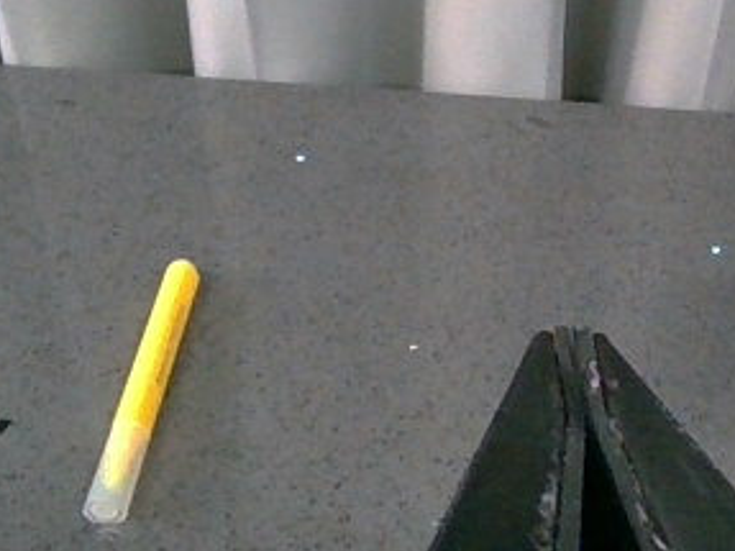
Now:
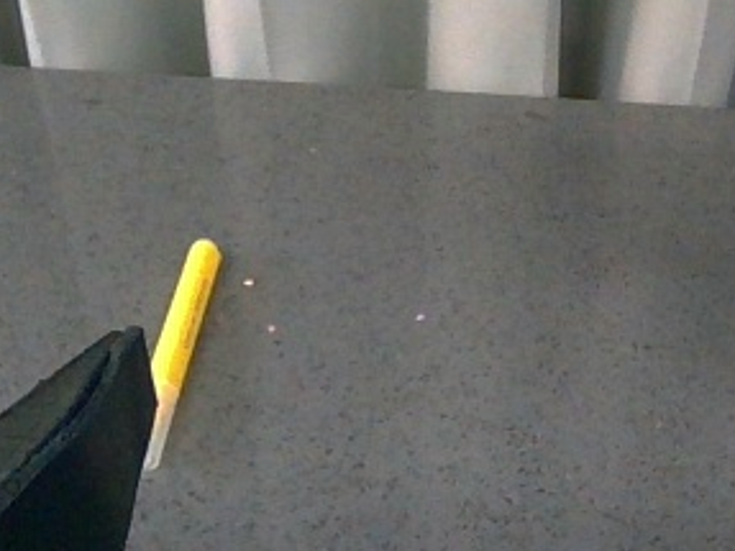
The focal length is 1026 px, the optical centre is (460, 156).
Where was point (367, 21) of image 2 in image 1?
[360, 20]
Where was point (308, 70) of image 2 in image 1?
[297, 70]
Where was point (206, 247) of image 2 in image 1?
[183, 268]
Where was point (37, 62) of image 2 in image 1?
[10, 59]
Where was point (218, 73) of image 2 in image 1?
[203, 72]
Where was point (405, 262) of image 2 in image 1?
[398, 285]
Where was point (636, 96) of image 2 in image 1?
[644, 100]
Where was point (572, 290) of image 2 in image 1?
[576, 317]
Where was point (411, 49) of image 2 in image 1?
[406, 49]
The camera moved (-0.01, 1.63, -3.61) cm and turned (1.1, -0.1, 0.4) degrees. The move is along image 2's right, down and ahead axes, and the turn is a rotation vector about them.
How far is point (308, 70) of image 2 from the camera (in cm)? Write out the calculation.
Match in image 1: (297, 70)
Lens distortion: small
With the camera's turn undone = (297, 70) rotated by (-1.1, 0.1, -0.4) degrees = (299, 91)
Shift in y = 91 - 70 = 21 px
Pixels from centre = 91 - 156 = -65 px
Depth = (focal length × move down - pixels from centre × move ahead) / shift = (1026 × 1.63 - (-65) × (-3.61)) / 21 = (1672.38 - 234.65) / 21 = 1437.73 / 21 = 68.5 cm
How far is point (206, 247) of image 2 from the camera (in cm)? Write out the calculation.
Match in image 1: (183, 268)
Lens distortion: small
With the camera's turn undone = (183, 268) rotated by (-1.1, 0.1, -0.4) degrees = (185, 290)
Shift in y = 290 - 247 = 43 px
Pixels from centre = 290 - 156 = 134 px
Depth = (focal length × move down - pixels from centre × move ahead) / shift = (1026 × 1.63 - 134 × (-3.61)) / 43 = (1672.38 - (-483.74)) / 43 = 2156.12 / 43 = 50.1 cm
